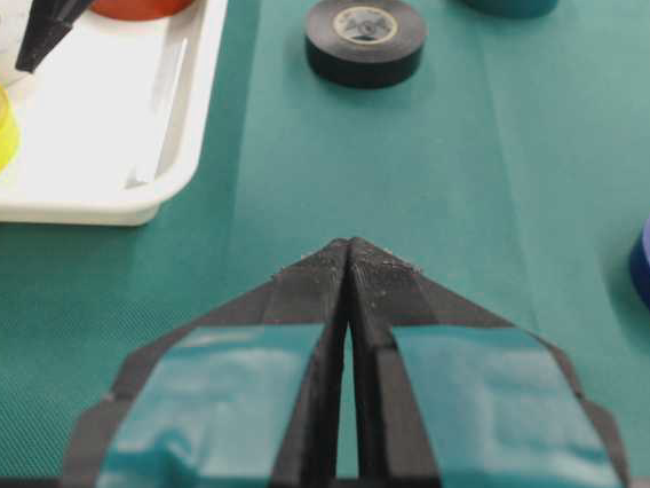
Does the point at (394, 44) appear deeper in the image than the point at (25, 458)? yes
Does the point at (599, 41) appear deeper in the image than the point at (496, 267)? yes
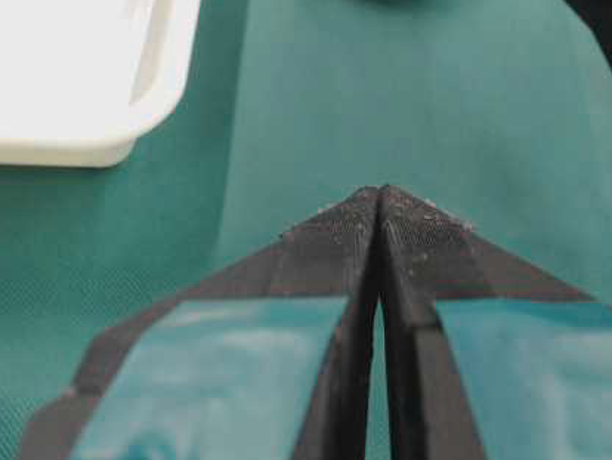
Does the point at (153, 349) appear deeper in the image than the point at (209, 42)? no
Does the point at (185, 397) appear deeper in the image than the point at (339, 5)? no
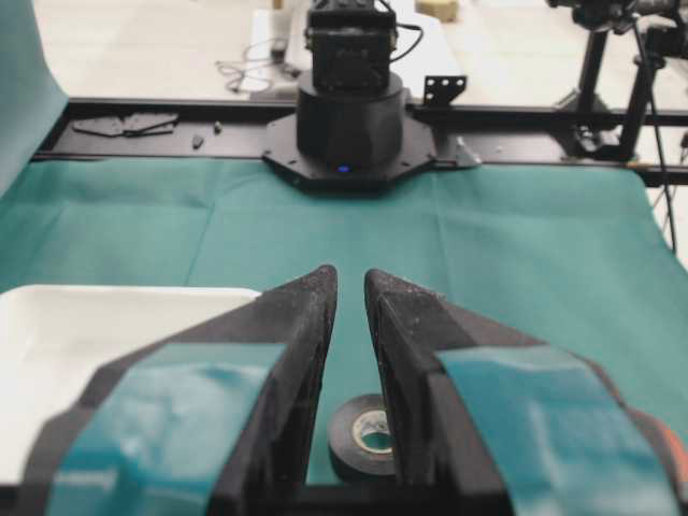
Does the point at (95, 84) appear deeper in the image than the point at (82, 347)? yes
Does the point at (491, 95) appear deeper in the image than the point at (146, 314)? yes
